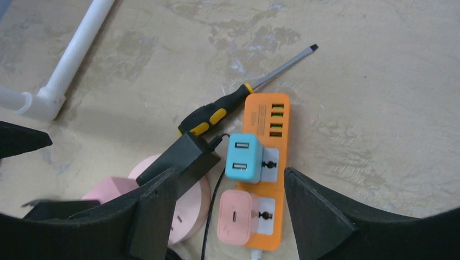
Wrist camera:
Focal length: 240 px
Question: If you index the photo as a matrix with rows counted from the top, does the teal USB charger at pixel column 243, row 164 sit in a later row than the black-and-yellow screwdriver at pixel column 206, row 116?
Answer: yes

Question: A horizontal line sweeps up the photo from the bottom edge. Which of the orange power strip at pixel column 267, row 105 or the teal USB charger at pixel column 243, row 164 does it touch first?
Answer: the teal USB charger

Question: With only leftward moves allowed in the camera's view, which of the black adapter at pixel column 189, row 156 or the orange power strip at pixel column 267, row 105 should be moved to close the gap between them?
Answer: the orange power strip

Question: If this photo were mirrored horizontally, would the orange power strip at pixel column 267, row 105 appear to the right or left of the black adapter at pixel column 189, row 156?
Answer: left

